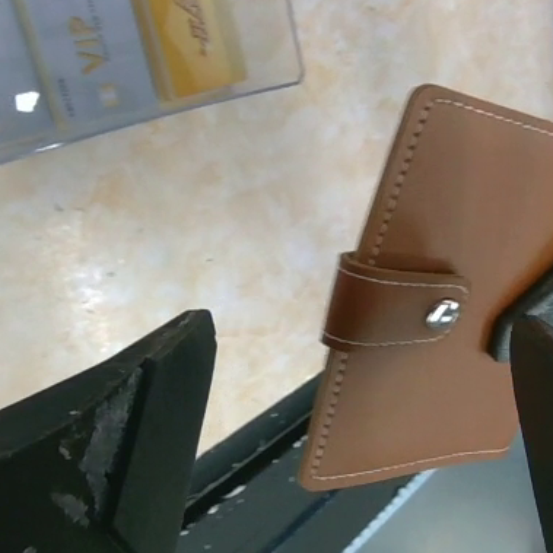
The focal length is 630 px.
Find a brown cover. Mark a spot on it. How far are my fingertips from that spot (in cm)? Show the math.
Where the fingertips would meet: at (357, 331), depth ≈ 14.9 cm
Brown cover: at (499, 184), depth ≈ 15.3 cm
Ahead = object depth − fingertip depth = 15.3 − 14.9 = 0.4 cm
Right of the fingertips ≈ 3.5 cm
Down from the fingertips ≈ -3.5 cm
Distance = √(ahead² + right² + down²) = √(0.4² + 3.5² + (-3.5)²) = 5.0 cm
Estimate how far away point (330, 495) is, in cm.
49.4
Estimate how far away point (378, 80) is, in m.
0.490
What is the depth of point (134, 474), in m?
0.099
